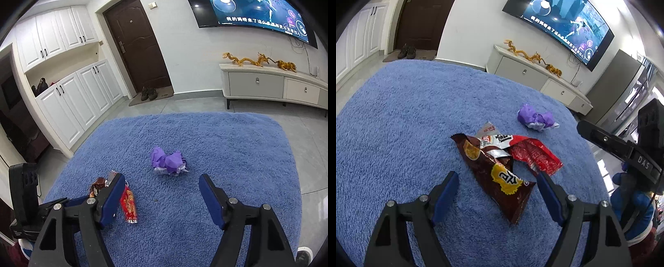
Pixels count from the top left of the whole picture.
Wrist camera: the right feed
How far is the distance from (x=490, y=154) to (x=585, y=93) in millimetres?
2478

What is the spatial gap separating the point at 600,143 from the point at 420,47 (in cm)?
221.9

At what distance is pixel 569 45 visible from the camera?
103.8 centimetres

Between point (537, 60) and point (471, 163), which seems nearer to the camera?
point (471, 163)

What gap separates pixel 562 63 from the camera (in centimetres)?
133.7

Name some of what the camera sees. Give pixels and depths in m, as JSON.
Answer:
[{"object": "red wrapper", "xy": [536, 156], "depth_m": 0.147}, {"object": "white-and-red wrapper", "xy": [497, 139], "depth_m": 0.142}, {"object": "blue rug", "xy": [397, 123], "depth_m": 0.123}, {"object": "brown chip bag", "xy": [479, 162], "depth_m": 0.118}]

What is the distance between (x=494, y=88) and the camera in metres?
0.258

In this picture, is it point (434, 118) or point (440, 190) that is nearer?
point (440, 190)

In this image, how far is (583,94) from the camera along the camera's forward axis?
169.0 cm

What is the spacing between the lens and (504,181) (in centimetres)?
10.7

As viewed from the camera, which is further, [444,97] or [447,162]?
[444,97]

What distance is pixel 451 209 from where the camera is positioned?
0.321 ft

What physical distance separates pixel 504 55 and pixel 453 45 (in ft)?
1.944

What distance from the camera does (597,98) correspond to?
1610 mm

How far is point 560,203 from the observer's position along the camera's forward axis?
0.068m

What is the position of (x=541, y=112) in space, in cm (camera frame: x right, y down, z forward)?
(10.3, -6.2, 28.4)

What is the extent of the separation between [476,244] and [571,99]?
1.915m

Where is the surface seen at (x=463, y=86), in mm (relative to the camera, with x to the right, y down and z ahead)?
(-68, -101, 222)
